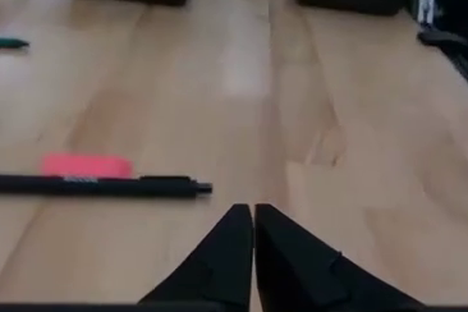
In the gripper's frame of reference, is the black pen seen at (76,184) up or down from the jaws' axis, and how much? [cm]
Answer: 3.8 down
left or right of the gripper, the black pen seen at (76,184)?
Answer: left
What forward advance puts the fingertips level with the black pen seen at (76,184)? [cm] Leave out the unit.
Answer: 11.3
